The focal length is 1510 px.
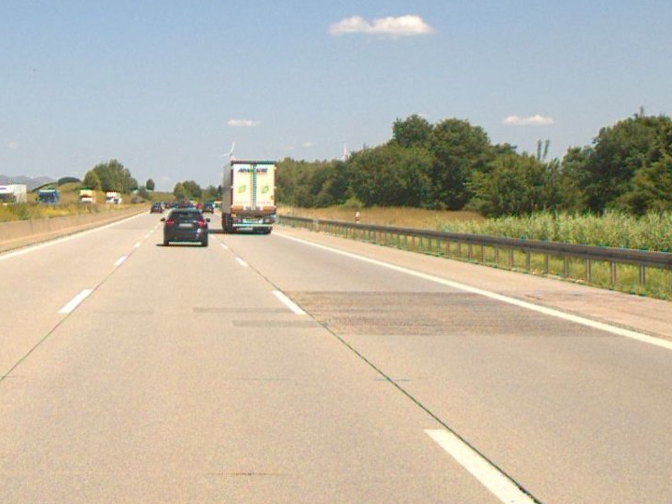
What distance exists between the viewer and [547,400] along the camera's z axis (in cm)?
1248

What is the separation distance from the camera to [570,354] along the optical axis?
54.6 feet

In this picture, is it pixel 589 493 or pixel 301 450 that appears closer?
pixel 589 493

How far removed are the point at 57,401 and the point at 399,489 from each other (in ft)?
14.2

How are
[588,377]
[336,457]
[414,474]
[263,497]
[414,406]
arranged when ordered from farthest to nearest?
[588,377], [414,406], [336,457], [414,474], [263,497]

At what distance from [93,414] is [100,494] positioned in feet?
10.5

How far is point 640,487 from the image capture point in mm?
8665

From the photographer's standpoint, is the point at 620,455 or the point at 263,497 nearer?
the point at 263,497

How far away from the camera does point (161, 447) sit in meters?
9.63

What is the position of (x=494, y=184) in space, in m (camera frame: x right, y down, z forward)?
(8.30, -3.39, 80.21)

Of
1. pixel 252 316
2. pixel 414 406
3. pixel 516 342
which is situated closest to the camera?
pixel 414 406

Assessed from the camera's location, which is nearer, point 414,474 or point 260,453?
point 414,474

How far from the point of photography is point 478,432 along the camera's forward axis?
34.5ft

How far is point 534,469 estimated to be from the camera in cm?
907

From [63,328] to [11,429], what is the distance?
852 centimetres

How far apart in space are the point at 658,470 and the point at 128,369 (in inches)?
251

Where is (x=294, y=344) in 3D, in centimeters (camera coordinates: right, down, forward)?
(-47, 100, 1710)

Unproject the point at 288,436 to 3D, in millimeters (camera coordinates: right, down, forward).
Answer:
(-326, 1193, 10306)

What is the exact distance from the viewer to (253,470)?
29.4 ft

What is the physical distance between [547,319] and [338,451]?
12366mm

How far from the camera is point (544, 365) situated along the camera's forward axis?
15472 millimetres

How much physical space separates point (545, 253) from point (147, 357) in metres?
30.5

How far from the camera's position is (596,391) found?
522 inches
